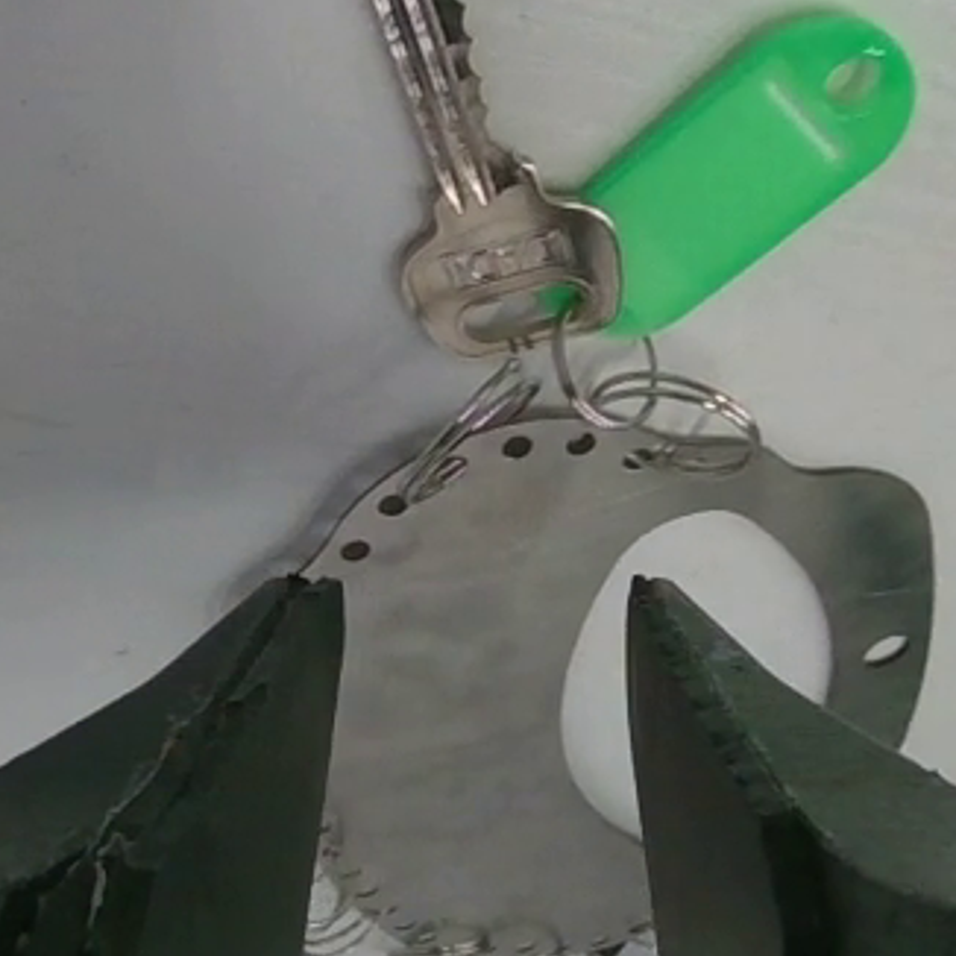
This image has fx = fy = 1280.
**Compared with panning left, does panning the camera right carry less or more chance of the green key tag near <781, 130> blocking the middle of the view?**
more

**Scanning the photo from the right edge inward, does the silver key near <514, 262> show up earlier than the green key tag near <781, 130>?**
no

